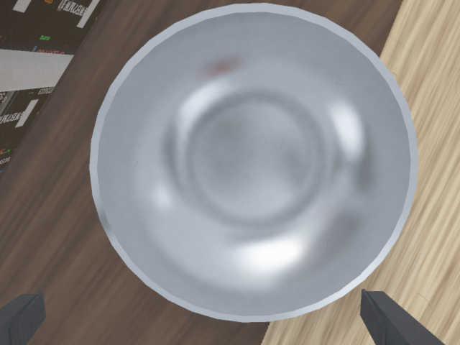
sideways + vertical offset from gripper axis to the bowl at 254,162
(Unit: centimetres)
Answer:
2.1 cm to the right and 3.4 cm up to line up with the bowl.
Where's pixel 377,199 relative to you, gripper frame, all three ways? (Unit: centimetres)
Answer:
Pixel 377,199 is 7.3 cm to the right, 2.2 cm up and 4.6 cm forward.
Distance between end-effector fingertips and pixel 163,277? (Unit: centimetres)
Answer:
4.6 cm.
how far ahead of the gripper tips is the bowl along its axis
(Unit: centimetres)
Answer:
The bowl is 6.5 cm ahead.
